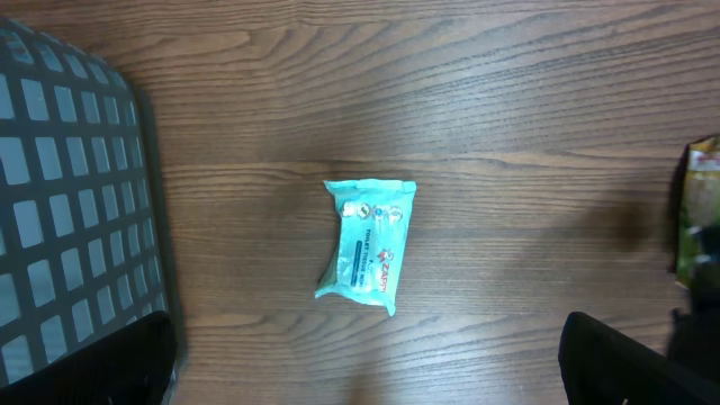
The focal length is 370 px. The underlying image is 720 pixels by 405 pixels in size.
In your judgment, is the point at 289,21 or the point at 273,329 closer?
the point at 289,21

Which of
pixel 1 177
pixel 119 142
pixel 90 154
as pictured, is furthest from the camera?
pixel 119 142

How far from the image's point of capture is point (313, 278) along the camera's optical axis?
1.234ft

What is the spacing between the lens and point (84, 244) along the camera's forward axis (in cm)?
24.8

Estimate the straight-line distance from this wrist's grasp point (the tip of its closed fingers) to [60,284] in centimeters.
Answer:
23.0

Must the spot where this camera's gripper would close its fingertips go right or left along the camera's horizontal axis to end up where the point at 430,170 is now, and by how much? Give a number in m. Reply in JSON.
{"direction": "right", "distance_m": 0.065}

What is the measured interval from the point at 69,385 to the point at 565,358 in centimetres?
10.5

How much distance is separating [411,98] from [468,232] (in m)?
0.14

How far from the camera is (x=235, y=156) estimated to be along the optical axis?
1.181 ft

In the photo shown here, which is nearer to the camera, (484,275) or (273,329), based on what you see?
(484,275)

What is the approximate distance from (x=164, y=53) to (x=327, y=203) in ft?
0.70

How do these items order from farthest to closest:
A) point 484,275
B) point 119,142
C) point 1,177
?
point 484,275
point 119,142
point 1,177

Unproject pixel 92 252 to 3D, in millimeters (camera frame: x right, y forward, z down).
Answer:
(-190, 255, 35)

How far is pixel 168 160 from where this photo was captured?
366 millimetres

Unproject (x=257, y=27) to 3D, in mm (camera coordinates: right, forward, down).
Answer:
(-98, 337, -163)

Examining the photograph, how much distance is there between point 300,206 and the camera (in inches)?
14.31

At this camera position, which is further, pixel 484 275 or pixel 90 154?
pixel 484 275

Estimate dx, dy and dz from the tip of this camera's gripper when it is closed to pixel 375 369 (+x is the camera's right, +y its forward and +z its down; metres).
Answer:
(0.014, 0.294, 0.144)

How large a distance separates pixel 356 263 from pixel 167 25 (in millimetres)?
288

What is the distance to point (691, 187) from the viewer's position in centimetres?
32.9

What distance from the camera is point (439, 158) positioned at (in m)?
0.34

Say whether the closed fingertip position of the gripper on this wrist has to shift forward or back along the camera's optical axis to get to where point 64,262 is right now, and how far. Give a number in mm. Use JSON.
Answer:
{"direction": "forward", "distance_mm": 135}

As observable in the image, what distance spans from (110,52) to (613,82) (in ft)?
1.54

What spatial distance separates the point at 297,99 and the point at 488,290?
0.26m

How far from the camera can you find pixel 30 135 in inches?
8.36

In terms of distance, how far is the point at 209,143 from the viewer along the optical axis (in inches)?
14.15

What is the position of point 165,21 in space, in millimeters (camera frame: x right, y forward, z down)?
(-186, 343, -172)
